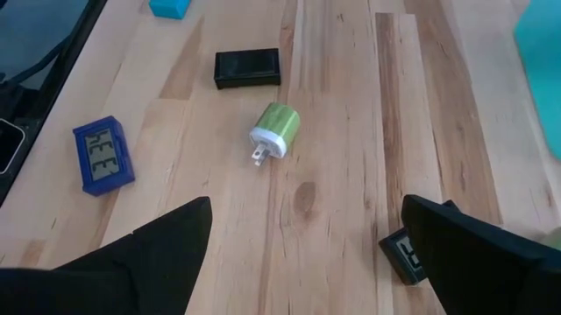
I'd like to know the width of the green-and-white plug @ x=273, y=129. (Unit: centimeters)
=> 3.2 centimeters
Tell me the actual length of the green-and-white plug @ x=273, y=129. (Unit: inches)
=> 2.2 inches
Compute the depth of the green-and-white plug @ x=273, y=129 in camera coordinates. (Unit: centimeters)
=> 22.3 centimeters
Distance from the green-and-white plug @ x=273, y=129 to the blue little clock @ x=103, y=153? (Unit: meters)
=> 0.146 meters
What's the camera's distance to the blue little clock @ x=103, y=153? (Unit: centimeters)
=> 23.8 centimeters
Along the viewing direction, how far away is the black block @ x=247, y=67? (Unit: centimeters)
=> 26.8 centimeters
